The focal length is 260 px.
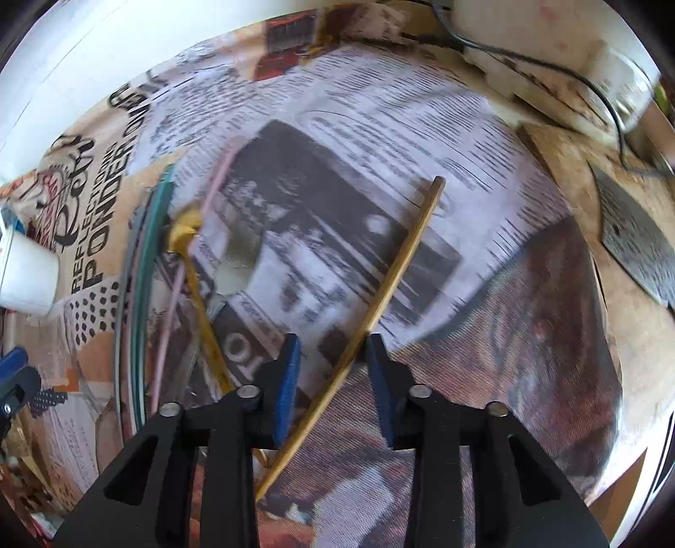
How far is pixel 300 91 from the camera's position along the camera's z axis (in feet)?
0.621

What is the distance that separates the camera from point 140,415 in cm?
12.5

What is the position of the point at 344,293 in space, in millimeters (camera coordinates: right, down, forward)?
(7, 8, 136)

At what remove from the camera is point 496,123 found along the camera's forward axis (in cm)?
15.4

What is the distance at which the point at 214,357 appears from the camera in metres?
0.131

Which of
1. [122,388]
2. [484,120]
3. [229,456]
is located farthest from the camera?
[484,120]

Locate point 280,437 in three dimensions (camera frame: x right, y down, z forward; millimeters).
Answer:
(-14, 46, 65)

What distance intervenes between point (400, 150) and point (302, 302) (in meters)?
0.118

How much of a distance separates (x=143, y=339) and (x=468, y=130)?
28.1 centimetres

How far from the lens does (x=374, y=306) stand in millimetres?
129

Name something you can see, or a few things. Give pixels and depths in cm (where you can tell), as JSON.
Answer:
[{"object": "metal spatula", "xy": [633, 236]}, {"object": "wooden chopstick", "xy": [392, 274], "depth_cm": 13.2}]

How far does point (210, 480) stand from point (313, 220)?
0.442 ft

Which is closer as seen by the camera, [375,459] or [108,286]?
[375,459]

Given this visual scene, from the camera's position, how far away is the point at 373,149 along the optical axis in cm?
15.8

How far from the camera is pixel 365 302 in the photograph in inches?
5.24

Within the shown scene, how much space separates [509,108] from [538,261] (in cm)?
15.7

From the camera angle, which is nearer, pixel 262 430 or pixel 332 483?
pixel 262 430

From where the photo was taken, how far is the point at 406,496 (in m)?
0.100
